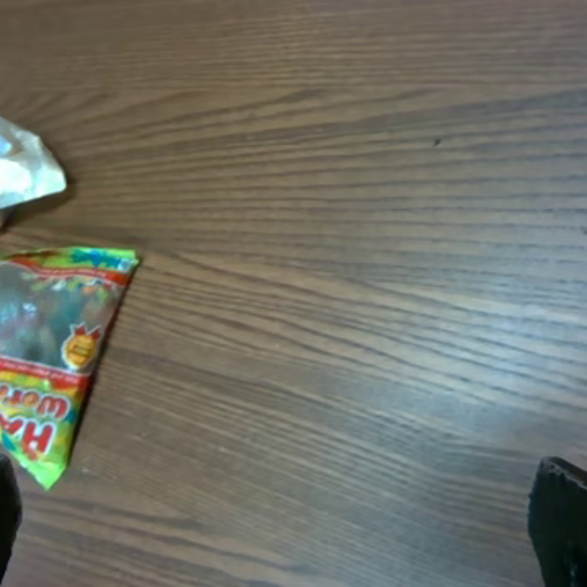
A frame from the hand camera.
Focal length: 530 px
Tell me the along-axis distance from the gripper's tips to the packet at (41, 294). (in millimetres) roughly 255 millimeters
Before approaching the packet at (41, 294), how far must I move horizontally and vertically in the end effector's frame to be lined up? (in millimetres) left: 159 millimeters, then down: 81 millimeters
